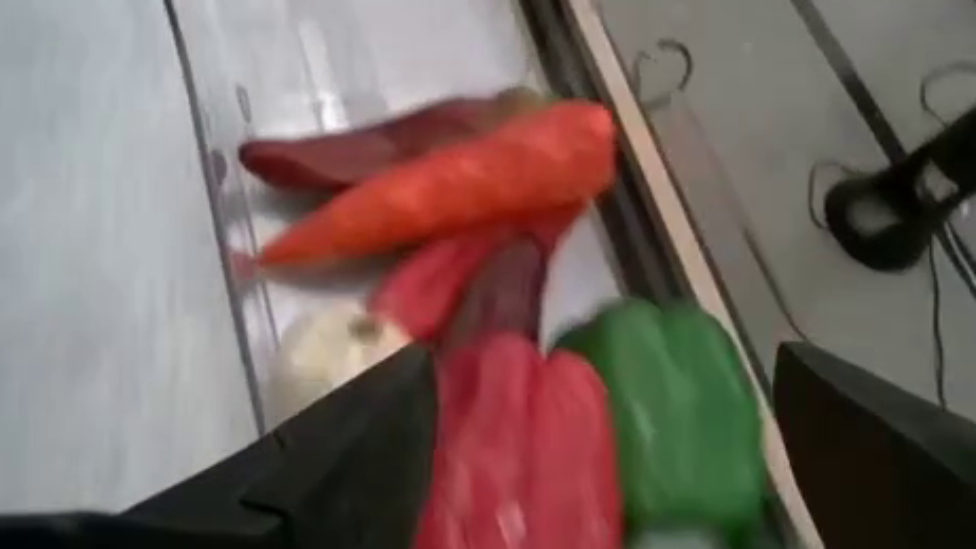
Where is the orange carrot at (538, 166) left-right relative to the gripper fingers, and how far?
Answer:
That's 0.5 in to the left.
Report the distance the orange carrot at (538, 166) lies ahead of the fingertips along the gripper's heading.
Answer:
6.8 in in the pointing direction.
